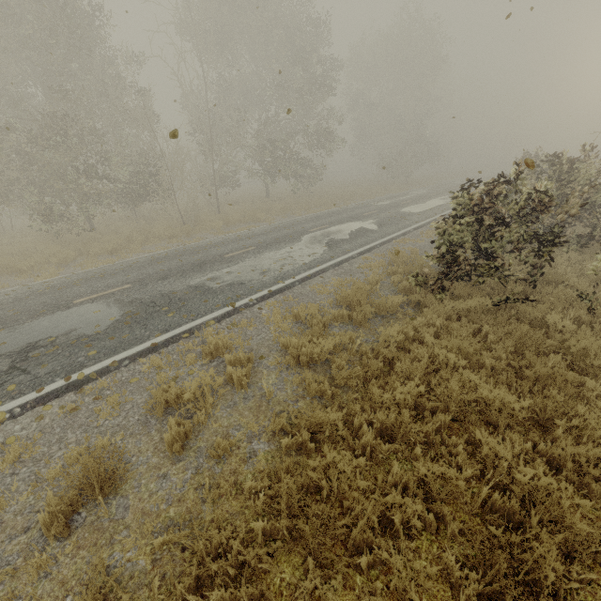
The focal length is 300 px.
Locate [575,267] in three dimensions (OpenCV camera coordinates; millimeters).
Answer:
(8484, -1030, 9281)

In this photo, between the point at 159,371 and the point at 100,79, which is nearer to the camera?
the point at 159,371

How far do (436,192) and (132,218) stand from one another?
79.1ft

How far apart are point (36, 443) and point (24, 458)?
0.25 m

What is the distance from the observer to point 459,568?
9.11ft

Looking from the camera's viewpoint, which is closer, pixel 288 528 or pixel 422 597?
pixel 422 597

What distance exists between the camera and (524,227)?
6.36 m

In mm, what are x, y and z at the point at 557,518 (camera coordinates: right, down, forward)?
(2614, 2222, 3059)

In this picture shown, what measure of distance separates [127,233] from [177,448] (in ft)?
49.8

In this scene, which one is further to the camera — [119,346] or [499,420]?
[119,346]

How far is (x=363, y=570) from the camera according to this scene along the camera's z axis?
296 centimetres

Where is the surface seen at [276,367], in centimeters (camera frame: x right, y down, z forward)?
(-45, 126, 563)

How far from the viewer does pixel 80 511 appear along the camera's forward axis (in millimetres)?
3436

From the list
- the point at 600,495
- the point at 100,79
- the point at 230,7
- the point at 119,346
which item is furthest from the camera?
the point at 230,7

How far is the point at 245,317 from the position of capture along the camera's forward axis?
24.5ft

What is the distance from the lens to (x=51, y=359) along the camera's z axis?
589cm

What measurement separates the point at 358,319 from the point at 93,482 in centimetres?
514

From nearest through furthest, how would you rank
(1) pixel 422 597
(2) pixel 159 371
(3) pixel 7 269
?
(1) pixel 422 597 < (2) pixel 159 371 < (3) pixel 7 269

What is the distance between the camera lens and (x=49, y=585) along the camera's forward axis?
9.32 ft

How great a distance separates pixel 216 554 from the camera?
3.04 m

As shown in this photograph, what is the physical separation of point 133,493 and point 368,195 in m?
28.9

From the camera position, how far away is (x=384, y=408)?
4363mm

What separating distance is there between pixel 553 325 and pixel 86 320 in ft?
34.0
